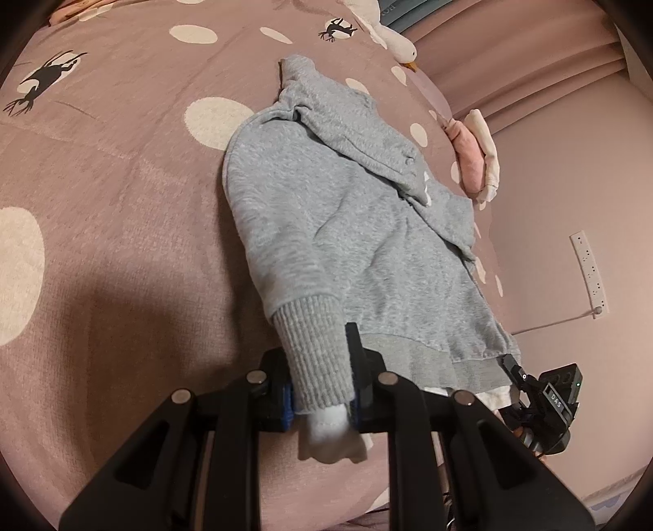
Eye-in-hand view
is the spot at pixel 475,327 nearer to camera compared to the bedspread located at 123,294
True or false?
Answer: False.
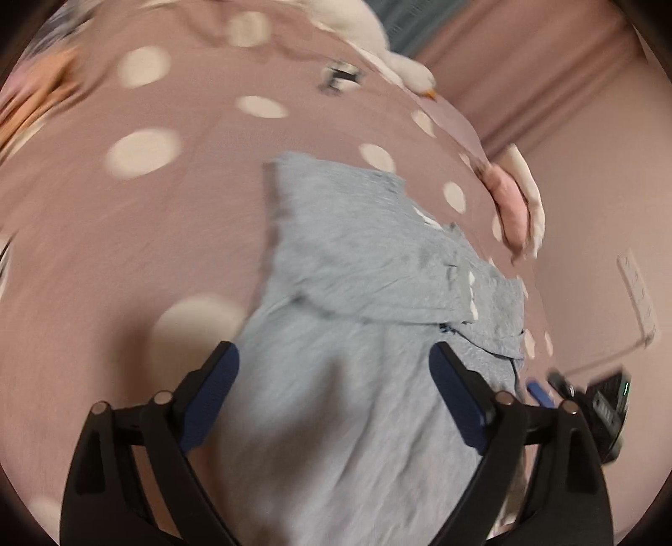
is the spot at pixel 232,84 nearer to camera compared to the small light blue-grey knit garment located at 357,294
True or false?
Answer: False.
